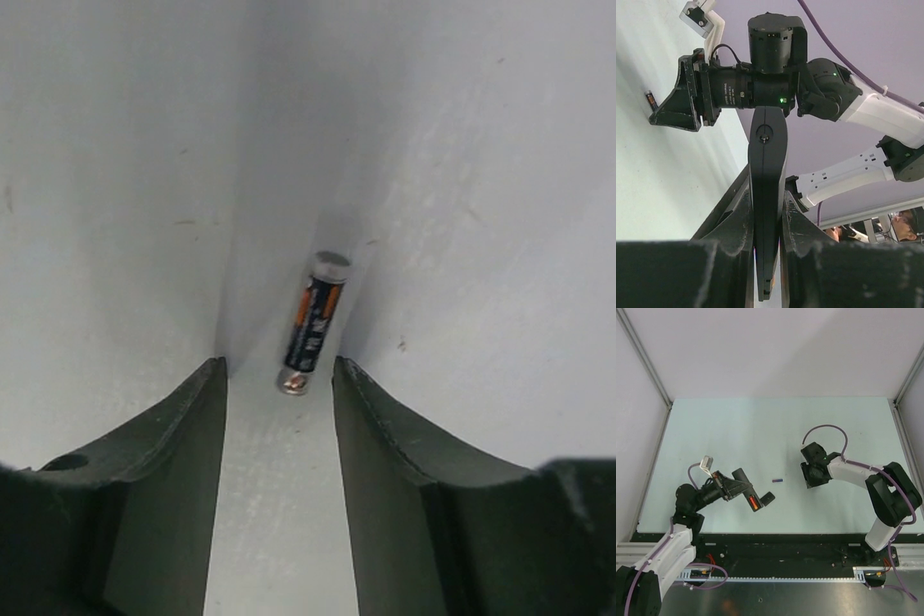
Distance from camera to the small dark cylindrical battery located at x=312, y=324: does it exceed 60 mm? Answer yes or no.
Yes.
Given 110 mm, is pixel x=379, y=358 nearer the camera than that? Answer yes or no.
No.
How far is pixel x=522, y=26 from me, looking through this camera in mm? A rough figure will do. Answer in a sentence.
Pixel x=522, y=26 appears at a camera distance of 109 mm.
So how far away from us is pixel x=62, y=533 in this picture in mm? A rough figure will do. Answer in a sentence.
Pixel x=62, y=533 has a depth from the camera of 46 mm.
